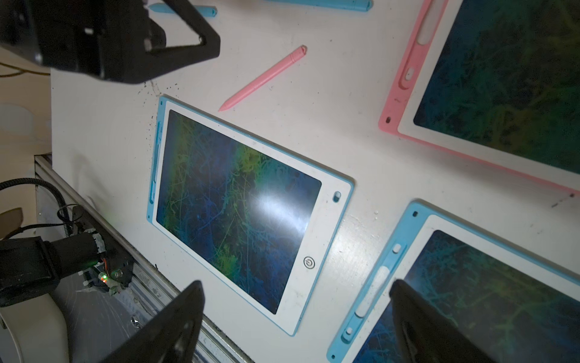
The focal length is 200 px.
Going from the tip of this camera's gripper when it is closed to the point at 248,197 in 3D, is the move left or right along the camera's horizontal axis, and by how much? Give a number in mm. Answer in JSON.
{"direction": "left", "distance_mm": 53}

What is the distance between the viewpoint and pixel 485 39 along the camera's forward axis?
139 mm

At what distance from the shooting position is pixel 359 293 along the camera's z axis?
0.202 meters

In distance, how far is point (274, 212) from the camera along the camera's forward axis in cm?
22.9

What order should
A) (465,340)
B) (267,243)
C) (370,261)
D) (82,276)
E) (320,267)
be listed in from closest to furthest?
1. (465,340)
2. (370,261)
3. (320,267)
4. (267,243)
5. (82,276)

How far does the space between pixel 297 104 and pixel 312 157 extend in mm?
51

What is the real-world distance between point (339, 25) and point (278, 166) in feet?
0.438

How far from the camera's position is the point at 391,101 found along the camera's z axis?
16.8 cm

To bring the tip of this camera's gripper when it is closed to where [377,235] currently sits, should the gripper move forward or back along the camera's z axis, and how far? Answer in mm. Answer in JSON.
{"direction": "forward", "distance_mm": 93}

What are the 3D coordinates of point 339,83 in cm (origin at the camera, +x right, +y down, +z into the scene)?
(4.4, -8.1, 18.5)

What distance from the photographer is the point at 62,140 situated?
1.428ft

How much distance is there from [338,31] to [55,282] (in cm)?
56.4

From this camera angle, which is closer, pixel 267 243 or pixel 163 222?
pixel 267 243

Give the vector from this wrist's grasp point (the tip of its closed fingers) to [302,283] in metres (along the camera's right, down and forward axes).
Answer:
(0.011, 0.058, 0.131)

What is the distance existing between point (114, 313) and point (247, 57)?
572 millimetres

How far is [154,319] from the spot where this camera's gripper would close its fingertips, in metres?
0.055

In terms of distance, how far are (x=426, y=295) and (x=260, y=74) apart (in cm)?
25.1

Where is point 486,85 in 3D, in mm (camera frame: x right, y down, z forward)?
(137, -61, 142)

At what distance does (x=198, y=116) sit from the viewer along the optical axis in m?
0.259

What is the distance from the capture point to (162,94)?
283mm

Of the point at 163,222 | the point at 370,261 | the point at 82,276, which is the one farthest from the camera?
the point at 82,276

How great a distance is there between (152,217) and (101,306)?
0.329 m

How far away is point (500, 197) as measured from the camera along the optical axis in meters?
0.149

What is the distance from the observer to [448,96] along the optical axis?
15.2 centimetres

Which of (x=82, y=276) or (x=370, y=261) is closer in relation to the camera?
(x=370, y=261)

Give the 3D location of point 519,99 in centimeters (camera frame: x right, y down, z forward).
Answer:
(15.3, -5.0, 13.6)

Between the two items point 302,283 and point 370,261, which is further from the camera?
point 302,283
